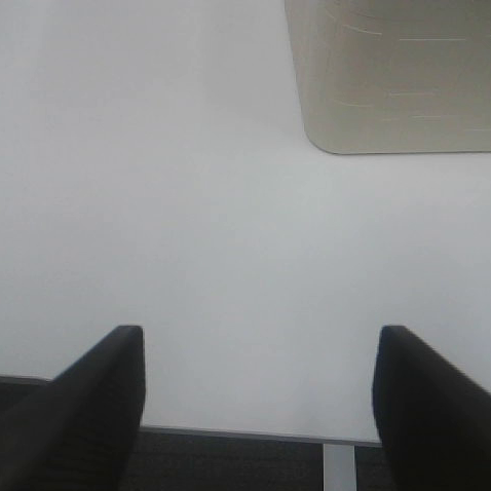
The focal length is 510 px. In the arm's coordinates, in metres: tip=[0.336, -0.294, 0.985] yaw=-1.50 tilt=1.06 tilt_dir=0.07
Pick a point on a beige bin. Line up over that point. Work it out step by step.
Beige bin: pixel (424, 83)
Where the gripper would land: below the picture
Gap right in the picture ≈ 0.129 m
Gap up in the picture ≈ 0.273 m
Picture right, in the arm's axes = (cos(yaw), sin(yaw)) = (cos(-1.50), sin(-1.50)) = (0.071, -0.997)
Picture up, in the arm's axes = (-sin(yaw), cos(yaw)) = (0.997, 0.071)
Move = gap right × picture right + gap up × picture up = 0.129 × (0.071, -0.997) + 0.273 × (0.997, 0.071) = (0.281, -0.109) m
New position = tip + move = (0.336, -0.294) + (0.281, -0.109) = (0.617, -0.403) m
Distance to move = √(0.281² + (-0.109)²) = 0.301 m
Lined up to begin with (within 0.02 m)? 0.301 ≥ 0.02, so no
